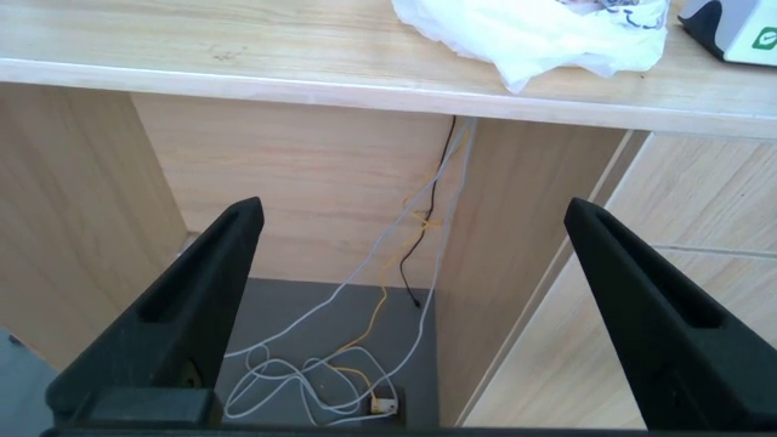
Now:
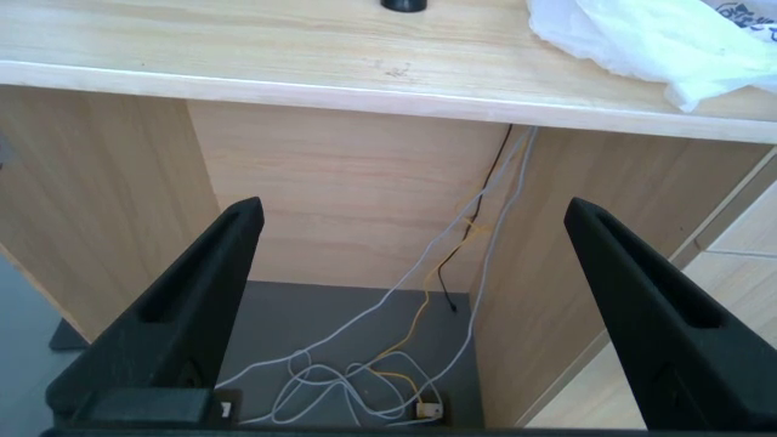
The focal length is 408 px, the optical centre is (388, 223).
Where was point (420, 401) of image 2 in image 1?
[374, 396]
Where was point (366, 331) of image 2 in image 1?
[327, 326]
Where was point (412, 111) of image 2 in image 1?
[216, 91]
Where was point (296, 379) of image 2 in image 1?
[253, 373]
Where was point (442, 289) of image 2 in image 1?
[404, 285]
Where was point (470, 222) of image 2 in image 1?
[425, 217]
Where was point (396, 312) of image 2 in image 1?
[359, 307]
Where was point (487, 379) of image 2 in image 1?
[443, 375]
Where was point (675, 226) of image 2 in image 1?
[563, 215]
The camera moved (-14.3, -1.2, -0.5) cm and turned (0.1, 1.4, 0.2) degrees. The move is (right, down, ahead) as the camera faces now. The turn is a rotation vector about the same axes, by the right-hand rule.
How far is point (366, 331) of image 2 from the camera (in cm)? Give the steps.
Match in image 1: (327, 326)
Lens distortion: small
With the camera's turn undone = (327, 326) rotated by (-0.1, -1.4, -0.2) degrees = (317, 327)
Parallax in x = 317 - 366 = -49 px
Pixels from centre = 317 - 388 = -71 px
Depth = (focal length · move right - pixels from centre · move ahead) / parallax = (408 · (-14.3) - (-71) · (-0.5)) / (-49) = (-5834.4 - 35.5) / (-49) = -5869.9 / (-49) = 119.8 cm
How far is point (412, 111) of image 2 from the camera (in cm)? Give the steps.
Match in image 1: (216, 91)
Lens distortion: small
With the camera's turn undone = (216, 91) rotated by (-0.1, -1.4, -0.2) degrees = (204, 91)
Parallax in x = 204 - 412 = -208 px
Pixels from centre = 204 - 388 = -184 px
Depth = (focal length · move right - pixels from centre · move ahead) / parallax = (408 · (-14.3) - (-184) · (-0.5)) / (-208) = (-5834.4 - 92) / (-208) = -5926.4 / (-208) = 28.5 cm
